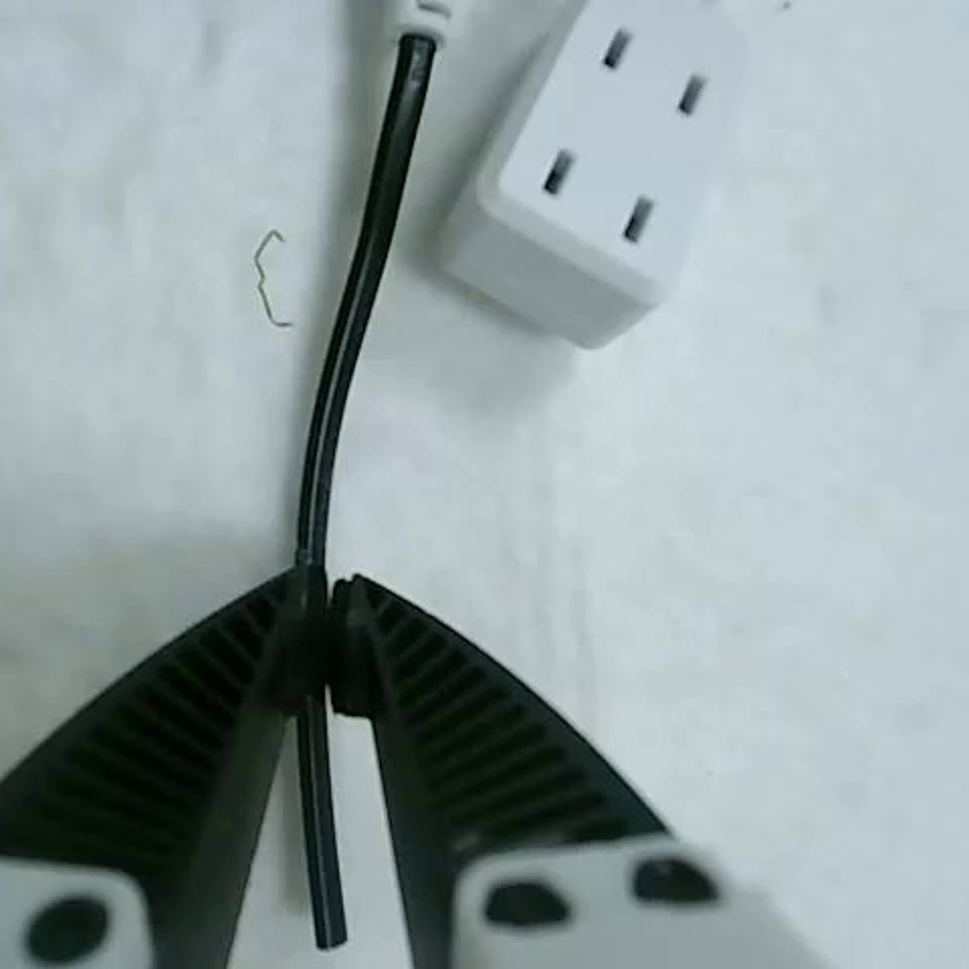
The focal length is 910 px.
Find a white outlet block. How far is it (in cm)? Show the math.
Pixel: (598, 166)
Edge pixels: (511, 103), (704, 205)
Apparent size = sqrt((704 - 511)**2 + (205 - 103)**2) = 218 px
Actual size ~ 2.8 cm
Depth = focal length * actual size / apparent size = 910 * 2.8 / 218 = 11.7 cm
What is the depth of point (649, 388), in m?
0.144
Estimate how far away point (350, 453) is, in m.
0.135
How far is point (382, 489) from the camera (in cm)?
13.6
